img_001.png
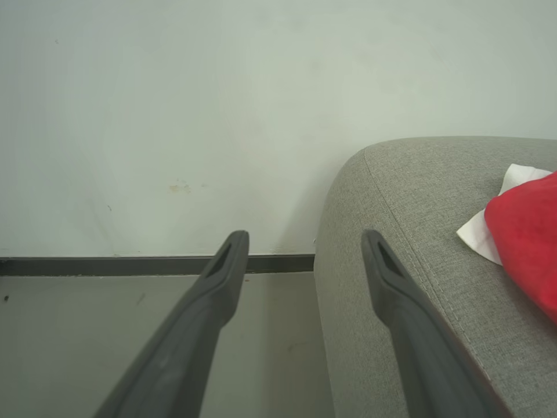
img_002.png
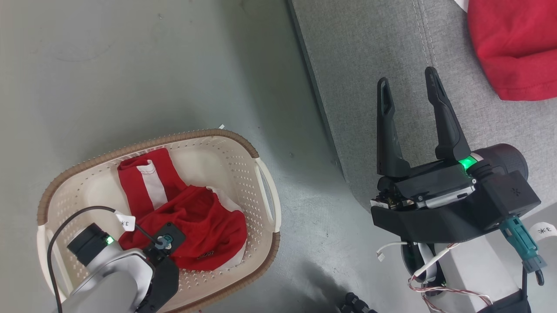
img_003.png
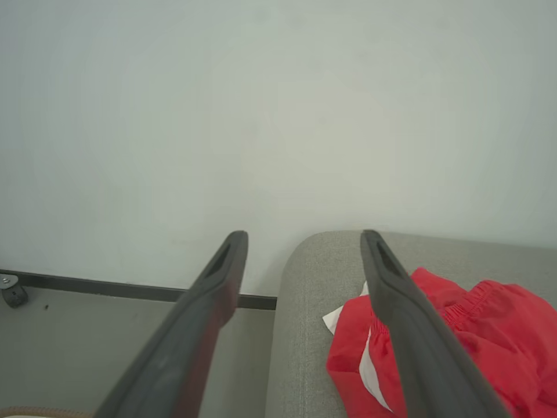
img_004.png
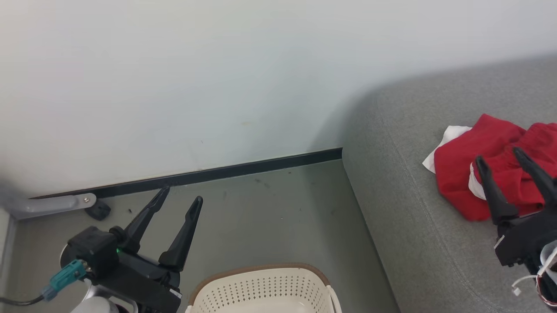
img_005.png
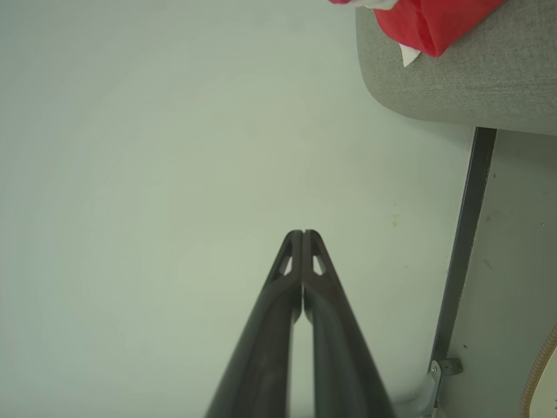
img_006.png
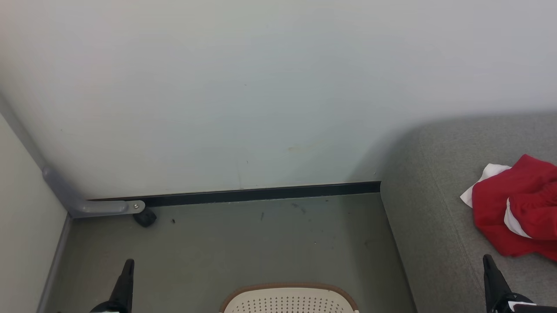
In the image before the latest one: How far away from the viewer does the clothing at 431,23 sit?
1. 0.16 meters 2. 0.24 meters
1
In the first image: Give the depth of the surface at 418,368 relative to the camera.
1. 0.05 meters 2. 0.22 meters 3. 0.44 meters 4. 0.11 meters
1
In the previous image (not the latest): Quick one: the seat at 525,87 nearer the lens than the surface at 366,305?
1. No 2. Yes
2
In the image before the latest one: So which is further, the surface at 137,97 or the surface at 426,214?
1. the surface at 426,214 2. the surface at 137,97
1
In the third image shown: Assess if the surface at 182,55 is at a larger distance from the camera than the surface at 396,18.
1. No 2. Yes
2
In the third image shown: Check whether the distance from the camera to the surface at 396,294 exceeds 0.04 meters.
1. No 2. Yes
2
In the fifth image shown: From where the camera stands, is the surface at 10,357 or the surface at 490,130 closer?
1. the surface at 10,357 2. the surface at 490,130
2
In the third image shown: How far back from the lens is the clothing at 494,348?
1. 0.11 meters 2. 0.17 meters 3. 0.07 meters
2
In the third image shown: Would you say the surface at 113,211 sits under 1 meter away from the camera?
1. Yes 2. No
1
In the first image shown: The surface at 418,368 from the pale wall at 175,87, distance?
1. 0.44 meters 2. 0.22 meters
1
